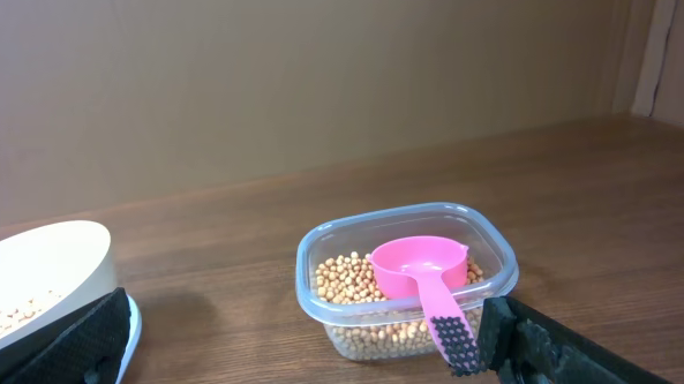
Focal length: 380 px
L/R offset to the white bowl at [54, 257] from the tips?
25.9 cm left
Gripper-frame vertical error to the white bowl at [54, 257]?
15.9 cm down
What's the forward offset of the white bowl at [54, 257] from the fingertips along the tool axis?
23.1 cm
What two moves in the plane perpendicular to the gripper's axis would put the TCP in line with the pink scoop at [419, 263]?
9.1 cm right; 12.8 cm down
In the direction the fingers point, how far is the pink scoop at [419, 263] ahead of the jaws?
18.7 cm
